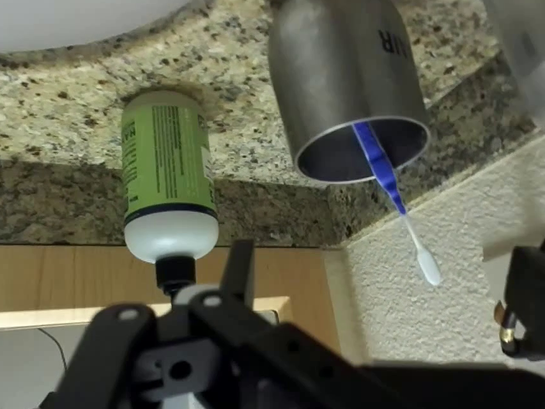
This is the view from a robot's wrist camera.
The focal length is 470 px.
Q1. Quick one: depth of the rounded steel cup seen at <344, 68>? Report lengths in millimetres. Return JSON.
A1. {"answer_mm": 256}

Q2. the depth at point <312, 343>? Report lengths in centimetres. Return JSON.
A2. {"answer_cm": 9.3}

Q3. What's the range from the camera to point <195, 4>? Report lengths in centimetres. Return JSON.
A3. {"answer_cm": 29.8}

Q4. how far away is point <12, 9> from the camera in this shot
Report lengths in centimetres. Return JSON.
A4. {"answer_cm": 29.6}

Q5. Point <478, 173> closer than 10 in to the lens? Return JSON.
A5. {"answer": false}

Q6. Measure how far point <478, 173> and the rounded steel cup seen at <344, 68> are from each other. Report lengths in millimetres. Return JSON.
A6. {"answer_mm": 224}

